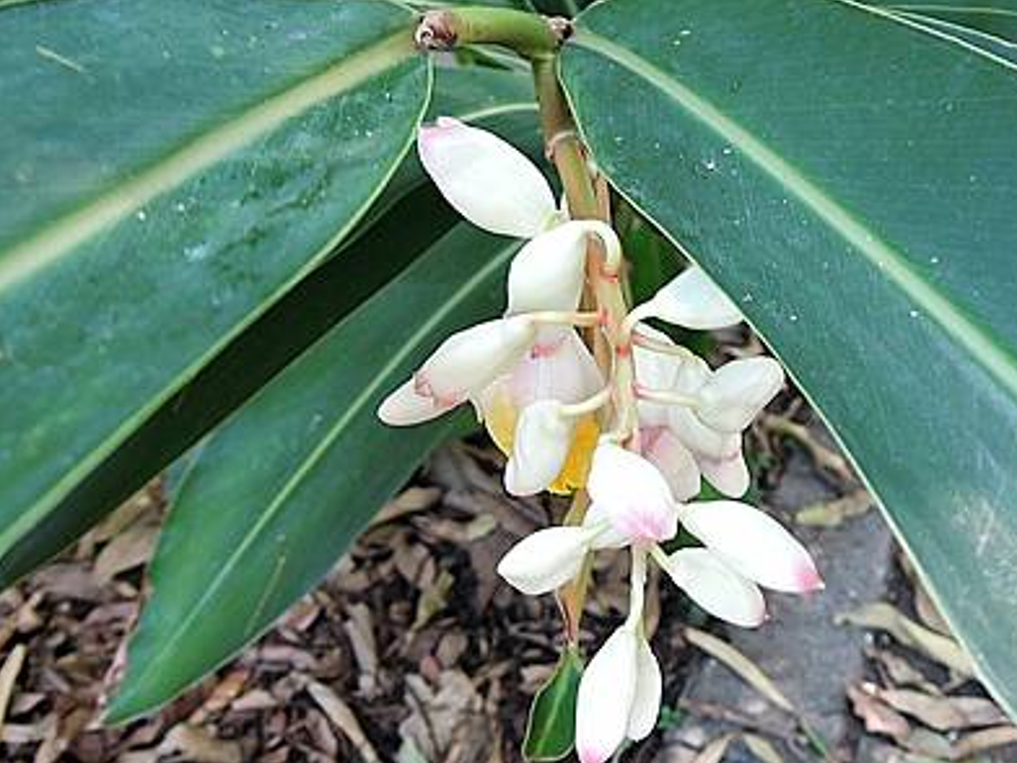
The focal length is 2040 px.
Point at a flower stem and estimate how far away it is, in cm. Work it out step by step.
Location: (595, 260)
Endpoints: (548, 55), (634, 432)
Apparent size = √((634 - 548)² + (432 - 55)²) = 387 px
Physical size ≈ 10.1 cm
Depth = focal length · physical size / apparent size = 2040 · 10.1 / 387 = 53.2 cm
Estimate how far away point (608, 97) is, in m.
0.524
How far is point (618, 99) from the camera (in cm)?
52.4
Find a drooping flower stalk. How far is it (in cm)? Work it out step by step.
Location: (598, 398)
Endpoints: (468, 9), (649, 730)
Apparent size = √((649 - 468)² + (730 - 9)²) = 743 px
Physical size ≈ 18.5 cm
Depth = focal length · physical size / apparent size = 2040 · 18.5 / 743 = 50.8 cm
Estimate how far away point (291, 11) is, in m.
0.502
